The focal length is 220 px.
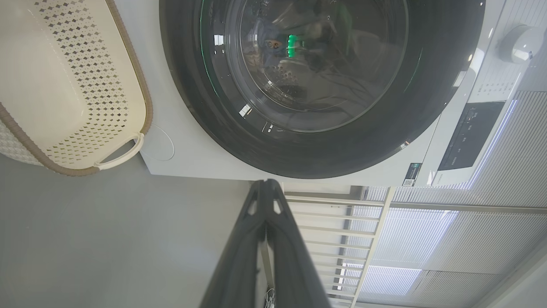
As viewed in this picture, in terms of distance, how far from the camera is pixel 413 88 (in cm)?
33.0

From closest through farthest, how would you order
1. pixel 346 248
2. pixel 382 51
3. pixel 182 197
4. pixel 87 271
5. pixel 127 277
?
pixel 382 51 → pixel 87 271 → pixel 127 277 → pixel 182 197 → pixel 346 248

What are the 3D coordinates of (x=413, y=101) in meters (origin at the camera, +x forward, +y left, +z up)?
(0.337, -0.223, 0.084)

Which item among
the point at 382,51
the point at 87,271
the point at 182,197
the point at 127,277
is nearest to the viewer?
the point at 382,51

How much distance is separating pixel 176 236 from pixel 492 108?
2.879 feet

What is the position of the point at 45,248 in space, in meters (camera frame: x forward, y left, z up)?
(0.343, 0.390, -0.163)

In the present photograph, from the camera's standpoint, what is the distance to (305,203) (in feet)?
5.658

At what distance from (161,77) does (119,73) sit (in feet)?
0.238

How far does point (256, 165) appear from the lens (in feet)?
1.413

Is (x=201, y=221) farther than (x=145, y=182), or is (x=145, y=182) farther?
(x=201, y=221)

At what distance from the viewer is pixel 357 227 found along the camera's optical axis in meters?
1.713

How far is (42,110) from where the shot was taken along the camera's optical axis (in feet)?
1.115

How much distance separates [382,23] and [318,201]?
149.3 centimetres

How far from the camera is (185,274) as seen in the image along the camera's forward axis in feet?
2.573

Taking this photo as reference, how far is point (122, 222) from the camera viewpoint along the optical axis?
0.504m

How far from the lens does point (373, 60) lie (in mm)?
348

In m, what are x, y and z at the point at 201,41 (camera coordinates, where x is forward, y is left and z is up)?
(0.336, 0.116, 0.181)

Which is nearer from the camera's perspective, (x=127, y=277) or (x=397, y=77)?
(x=397, y=77)

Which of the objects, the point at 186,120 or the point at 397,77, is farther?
the point at 186,120

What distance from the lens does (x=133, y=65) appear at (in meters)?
0.383

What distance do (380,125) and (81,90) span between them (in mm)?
568

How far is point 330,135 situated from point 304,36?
18.4 centimetres

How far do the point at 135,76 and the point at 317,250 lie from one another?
198.9 centimetres
